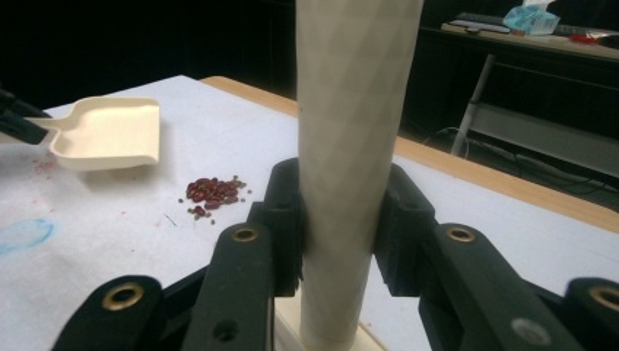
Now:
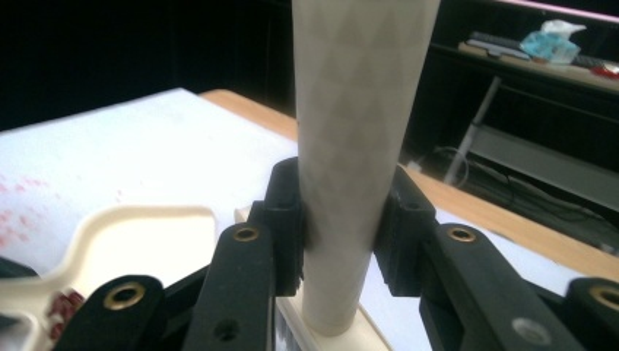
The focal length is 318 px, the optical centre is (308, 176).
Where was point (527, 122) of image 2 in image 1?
[524, 96]
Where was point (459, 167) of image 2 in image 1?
[460, 146]
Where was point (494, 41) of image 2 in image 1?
[479, 20]
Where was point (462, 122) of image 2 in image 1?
[461, 101]
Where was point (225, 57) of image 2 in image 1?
[234, 56]
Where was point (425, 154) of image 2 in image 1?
[429, 136]
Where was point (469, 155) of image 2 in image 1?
[470, 134]
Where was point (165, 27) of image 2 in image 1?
[178, 32]
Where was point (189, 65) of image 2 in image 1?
[201, 64]
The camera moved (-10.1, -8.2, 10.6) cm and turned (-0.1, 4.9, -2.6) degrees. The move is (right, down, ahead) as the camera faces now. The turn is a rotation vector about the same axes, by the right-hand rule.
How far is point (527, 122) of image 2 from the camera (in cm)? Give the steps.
In image 1: (524, 96)
Lens distortion: small
Without the rotation = (524, 96) rotated by (0.1, -4.9, 2.6) degrees = (490, 108)
Disparity in x = 490 − 527 = -37 px
Pixels from centre = 490 − 308 = 182 px
Depth = (focal length × move right − pixels from centre × move ahead) / disparity = (318 × (-10.1) − 182 × 10.6) / (-37) = (-3211.8 − 1929.2) / (-37) = -5141 / (-37) = 138.9 cm
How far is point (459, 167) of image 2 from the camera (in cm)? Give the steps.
In image 1: (460, 146)
Lens distortion: small
Without the rotation = (460, 146) rotated by (0.1, -4.9, 2.6) degrees = (429, 153)
Disparity in x = 429 − 459 = -30 px
Pixels from centre = 429 − 308 = 121 px
Depth = (focal length × move right − pixels from centre × move ahead) / disparity = (318 × (-10.1) − 121 × 10.6) / (-30) = (-3211.8 − 1282.6) / (-30) = -4494.4 / (-30) = 149.8 cm
